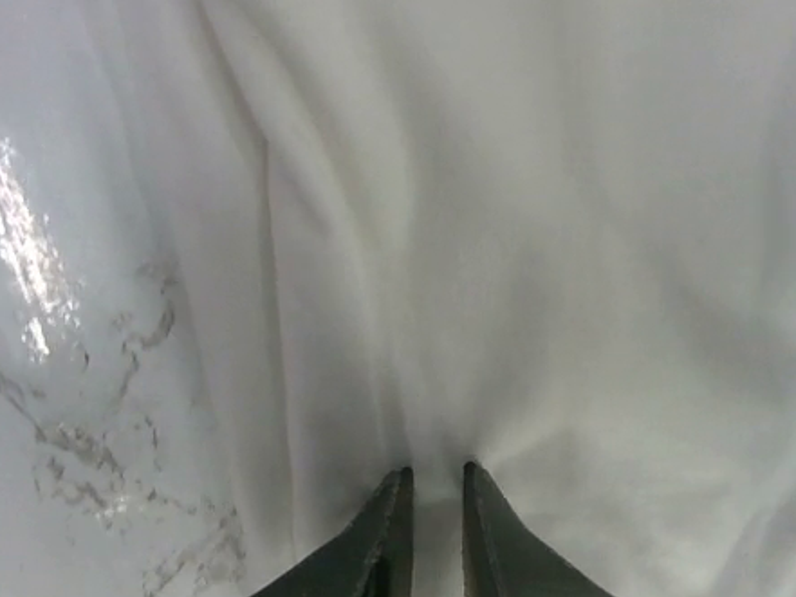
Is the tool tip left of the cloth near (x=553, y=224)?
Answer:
yep
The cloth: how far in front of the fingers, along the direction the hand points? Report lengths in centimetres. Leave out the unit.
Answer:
3.5
